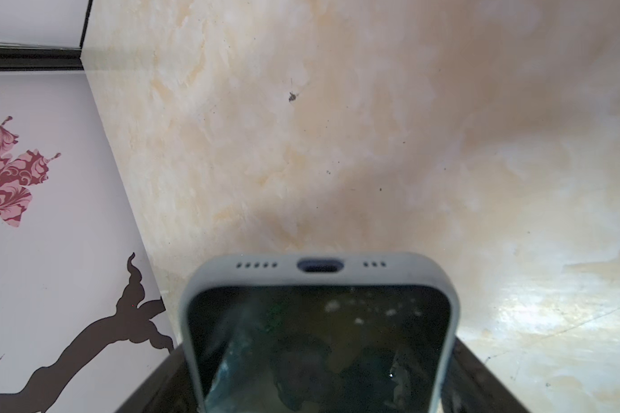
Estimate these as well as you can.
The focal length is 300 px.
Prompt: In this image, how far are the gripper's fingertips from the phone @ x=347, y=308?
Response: 3.0 centimetres

